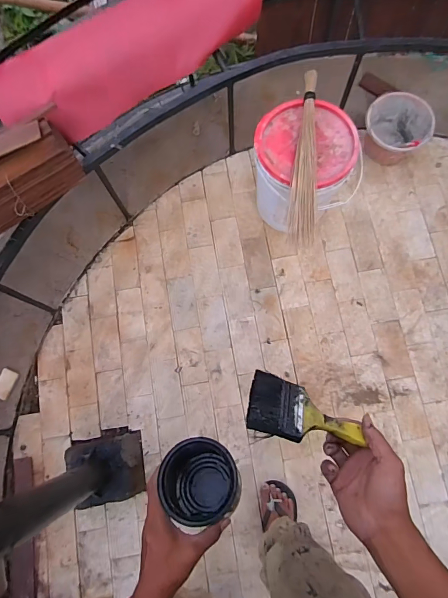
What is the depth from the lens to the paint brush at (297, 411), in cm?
46.8
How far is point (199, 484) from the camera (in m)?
0.513
